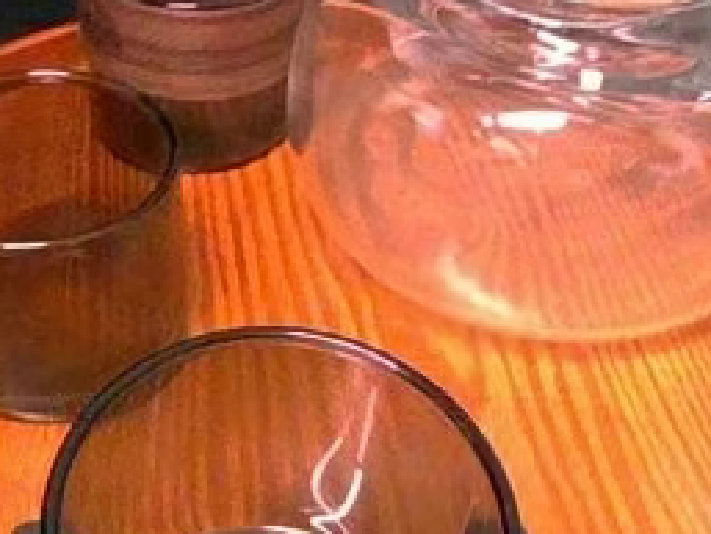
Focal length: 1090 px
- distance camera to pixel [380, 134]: 27.4 centimetres
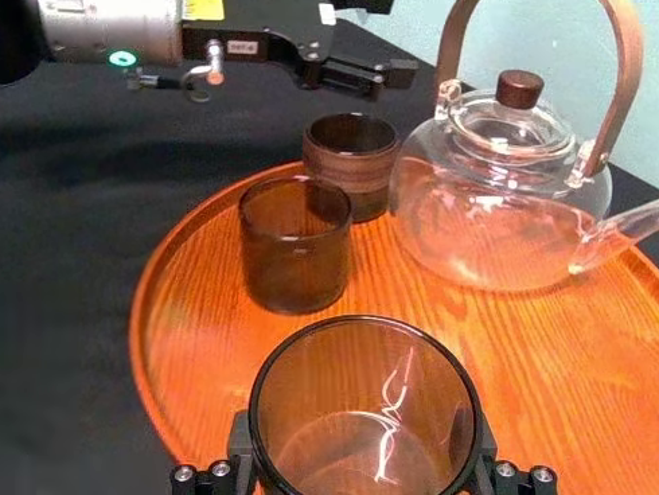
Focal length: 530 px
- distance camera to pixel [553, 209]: 30.6 centimetres
